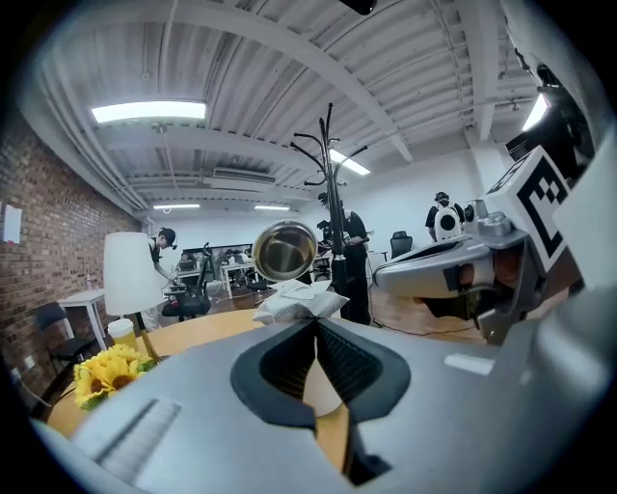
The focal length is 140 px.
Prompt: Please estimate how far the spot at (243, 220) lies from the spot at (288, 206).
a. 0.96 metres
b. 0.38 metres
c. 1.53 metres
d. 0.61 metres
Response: c

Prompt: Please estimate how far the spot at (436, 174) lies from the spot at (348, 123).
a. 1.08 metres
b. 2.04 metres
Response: b

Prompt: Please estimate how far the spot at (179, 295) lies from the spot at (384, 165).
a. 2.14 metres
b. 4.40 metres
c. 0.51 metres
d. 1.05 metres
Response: b

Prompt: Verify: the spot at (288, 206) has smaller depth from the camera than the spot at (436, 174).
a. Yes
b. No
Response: b

